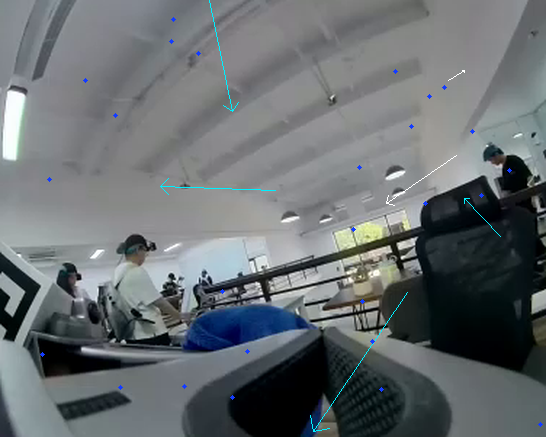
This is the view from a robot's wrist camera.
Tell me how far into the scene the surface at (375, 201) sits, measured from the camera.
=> I'd say 5.88 metres.
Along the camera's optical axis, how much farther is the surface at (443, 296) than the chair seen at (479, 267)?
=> Around 0.14 metres, I think.
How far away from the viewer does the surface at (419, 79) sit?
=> The camera is 3.13 metres from the surface at (419, 79).
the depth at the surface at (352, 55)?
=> About 2.69 metres.
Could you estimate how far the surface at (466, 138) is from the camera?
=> Its depth is about 2.68 metres.
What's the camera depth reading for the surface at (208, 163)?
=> It's roughly 5.05 metres from the lens.
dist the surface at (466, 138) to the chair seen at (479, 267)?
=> Close to 3.61 metres.
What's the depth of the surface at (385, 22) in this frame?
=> It's 2.04 metres away.
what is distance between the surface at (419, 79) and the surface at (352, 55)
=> They're about 1.62 metres apart.
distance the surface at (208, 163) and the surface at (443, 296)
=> approx 5.12 metres
